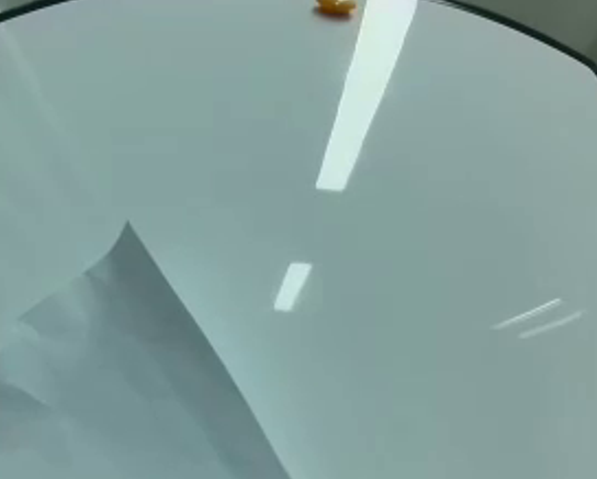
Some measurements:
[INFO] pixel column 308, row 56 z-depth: 22.8 cm.
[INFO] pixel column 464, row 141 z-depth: 19.9 cm.
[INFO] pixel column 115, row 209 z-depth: 14.0 cm.
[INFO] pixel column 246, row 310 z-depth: 12.2 cm.
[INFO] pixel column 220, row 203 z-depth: 14.7 cm.
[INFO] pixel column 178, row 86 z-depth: 19.8 cm.
